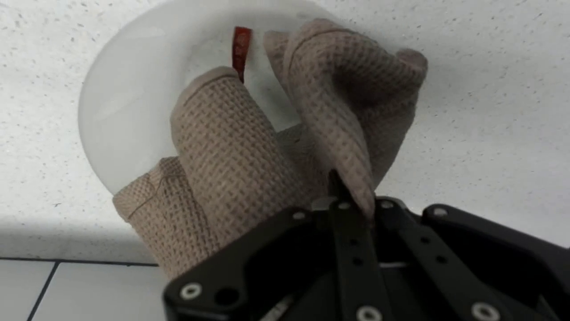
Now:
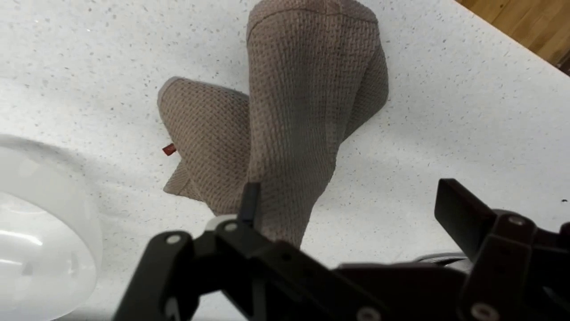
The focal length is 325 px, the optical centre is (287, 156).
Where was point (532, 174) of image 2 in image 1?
out of view
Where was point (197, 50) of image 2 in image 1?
out of view
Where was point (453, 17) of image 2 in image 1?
out of view
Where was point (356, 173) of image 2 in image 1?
out of view
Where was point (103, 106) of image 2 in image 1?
out of view
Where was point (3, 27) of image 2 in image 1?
out of view
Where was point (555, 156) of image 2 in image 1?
out of view
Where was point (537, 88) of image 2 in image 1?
out of view
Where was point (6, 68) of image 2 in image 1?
out of view
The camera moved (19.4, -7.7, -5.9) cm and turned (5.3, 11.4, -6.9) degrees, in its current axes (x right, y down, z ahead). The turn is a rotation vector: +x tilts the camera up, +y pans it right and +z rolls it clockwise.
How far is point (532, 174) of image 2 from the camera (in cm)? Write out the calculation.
In image 1: out of view, so can't triangulate
Depth by eye ≈ 45.7 cm
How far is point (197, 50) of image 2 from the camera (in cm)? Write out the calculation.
In image 1: out of view, so can't triangulate
Depth by eye ≈ 28.0 cm
